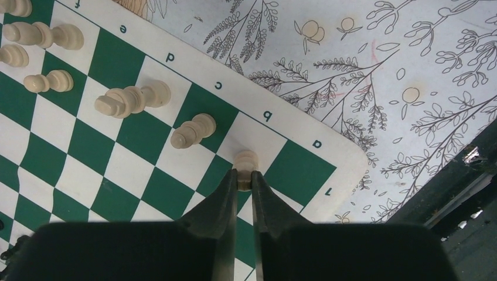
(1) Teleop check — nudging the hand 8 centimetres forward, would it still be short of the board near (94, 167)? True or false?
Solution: False.
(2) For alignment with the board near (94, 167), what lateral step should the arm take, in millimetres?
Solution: 128 millimetres to the left.
